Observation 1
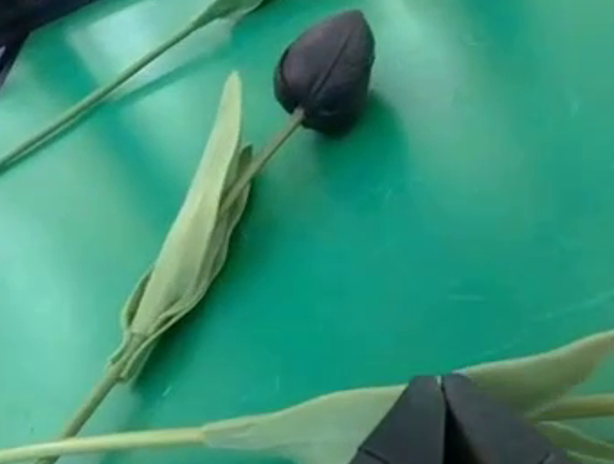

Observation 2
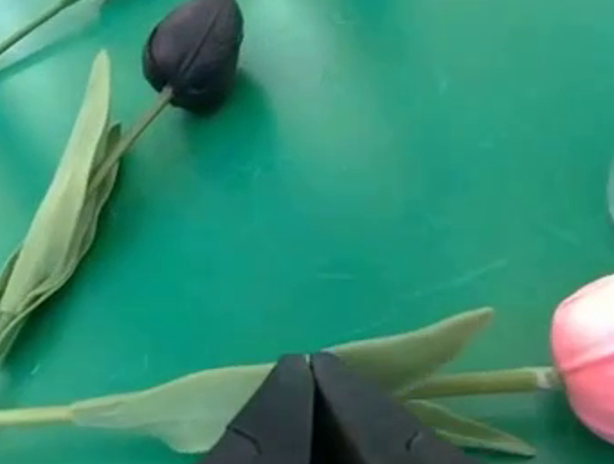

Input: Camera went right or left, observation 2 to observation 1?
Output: left
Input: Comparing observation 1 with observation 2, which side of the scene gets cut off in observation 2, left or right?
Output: left
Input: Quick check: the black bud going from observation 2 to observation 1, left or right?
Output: right
